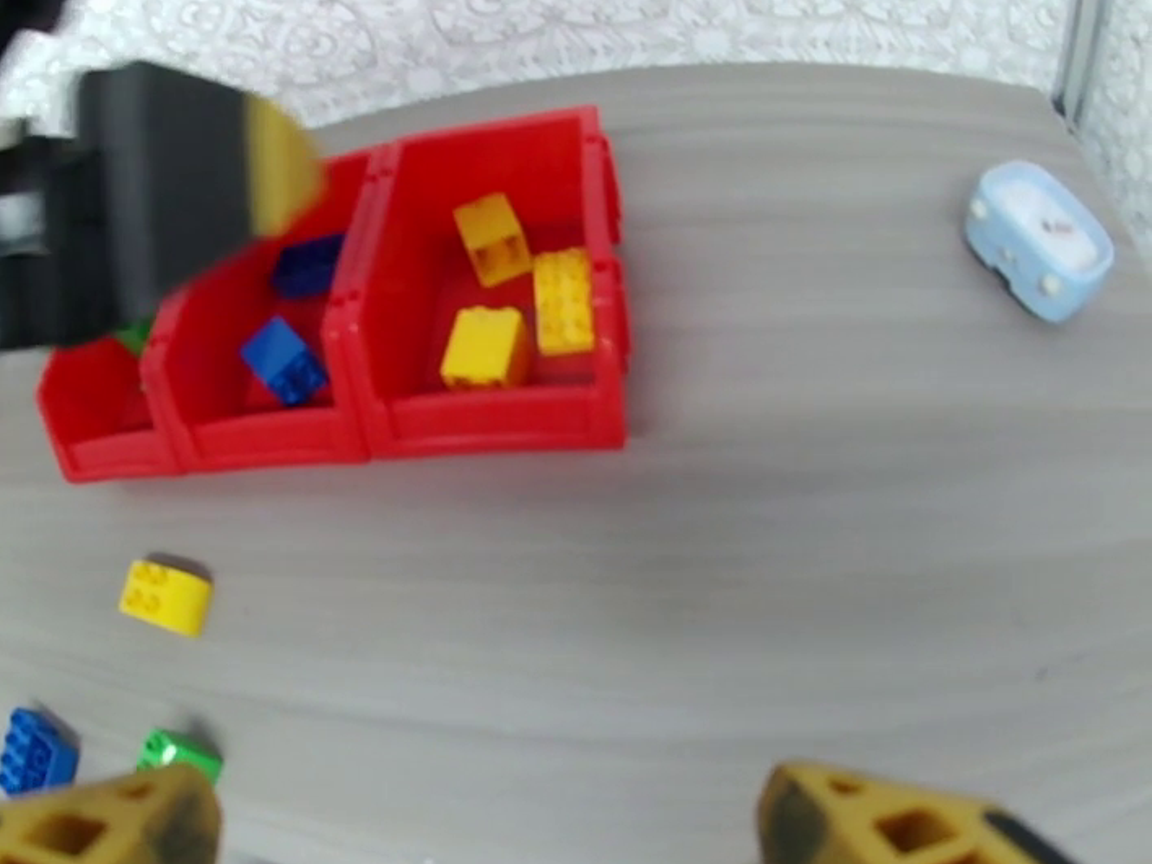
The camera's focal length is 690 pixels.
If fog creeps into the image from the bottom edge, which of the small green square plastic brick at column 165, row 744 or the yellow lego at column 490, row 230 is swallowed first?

The small green square plastic brick.

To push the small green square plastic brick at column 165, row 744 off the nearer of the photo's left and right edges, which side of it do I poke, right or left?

Right.

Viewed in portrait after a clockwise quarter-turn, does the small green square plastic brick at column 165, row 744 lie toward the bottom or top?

Top.

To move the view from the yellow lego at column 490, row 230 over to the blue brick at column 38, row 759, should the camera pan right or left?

Left.

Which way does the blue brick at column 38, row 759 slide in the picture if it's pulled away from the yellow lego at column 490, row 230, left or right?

Left.

